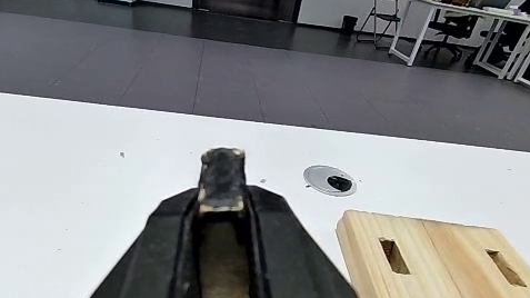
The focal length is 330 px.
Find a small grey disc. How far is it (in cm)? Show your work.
Position in the image: (329, 180)
Endpoints: (303, 174), (356, 187)
Apparent size = sqrt((356 - 303)^2 + (187 - 174)^2) = 55 px
True size: about 6.4 cm
Depth = focal length * true size / apparent size = 330 * 6.4 / 55 = 38.4 cm
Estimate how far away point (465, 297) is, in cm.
23.6
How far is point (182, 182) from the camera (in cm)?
35.2
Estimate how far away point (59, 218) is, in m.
0.28
